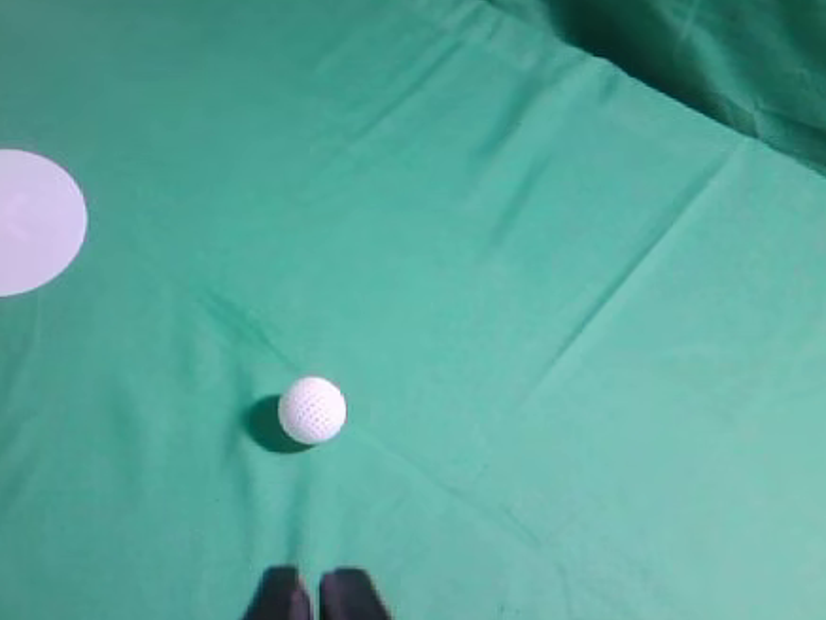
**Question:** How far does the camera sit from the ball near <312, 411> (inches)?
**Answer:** Estimated at 21.4 in.

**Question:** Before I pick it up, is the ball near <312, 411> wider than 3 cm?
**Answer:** Yes.

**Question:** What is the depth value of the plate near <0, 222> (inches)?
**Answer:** Close to 26.0 in.

